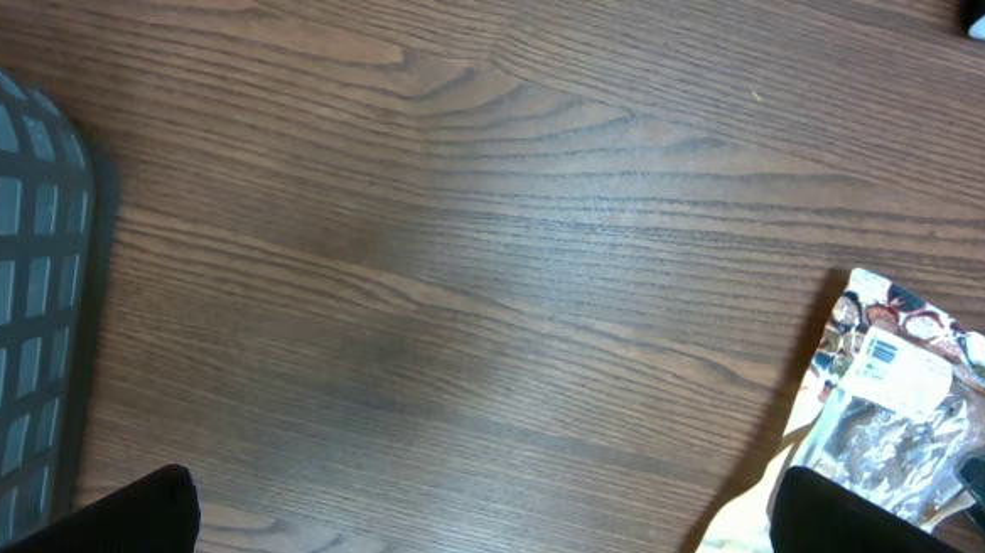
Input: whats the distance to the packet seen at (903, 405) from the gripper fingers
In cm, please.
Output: The gap is 35.7 centimetres.
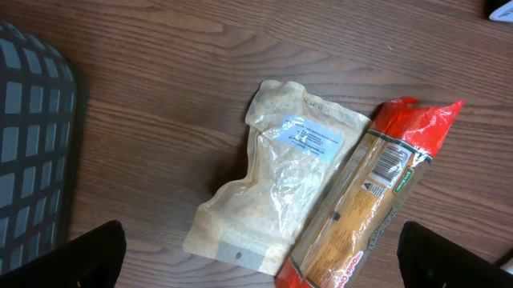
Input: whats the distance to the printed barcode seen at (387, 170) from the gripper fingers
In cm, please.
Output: The gap is 22.3 centimetres.
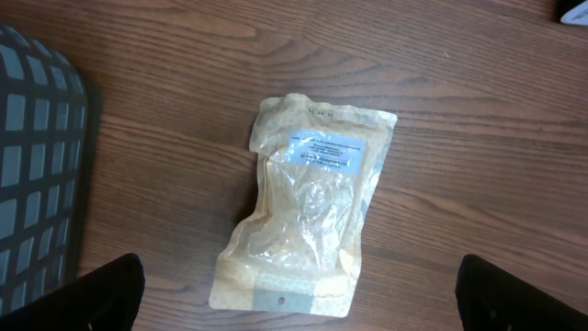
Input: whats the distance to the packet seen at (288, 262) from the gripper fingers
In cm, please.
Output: The gap is 20.7 centimetres.
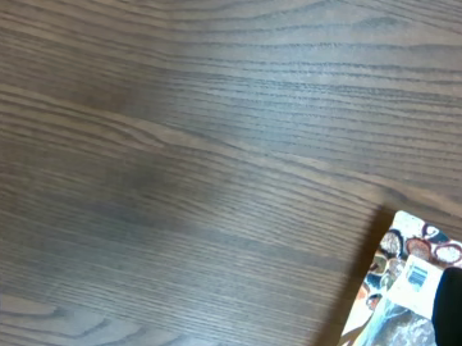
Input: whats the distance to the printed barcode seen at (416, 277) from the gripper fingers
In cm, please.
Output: The gap is 30.1 centimetres.
